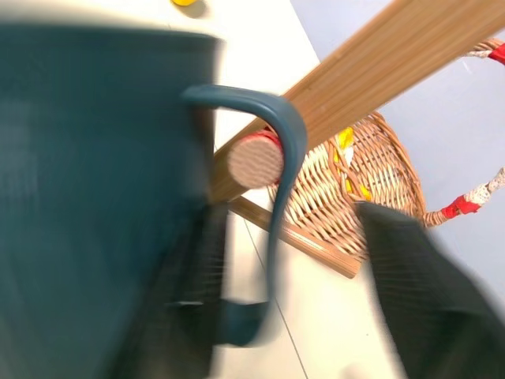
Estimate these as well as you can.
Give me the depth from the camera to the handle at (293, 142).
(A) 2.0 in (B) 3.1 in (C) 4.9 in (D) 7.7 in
B
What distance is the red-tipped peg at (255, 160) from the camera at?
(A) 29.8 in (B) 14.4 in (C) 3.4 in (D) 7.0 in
C
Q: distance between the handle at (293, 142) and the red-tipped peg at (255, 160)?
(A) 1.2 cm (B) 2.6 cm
A
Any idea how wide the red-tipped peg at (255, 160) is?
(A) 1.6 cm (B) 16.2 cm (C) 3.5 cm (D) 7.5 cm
A
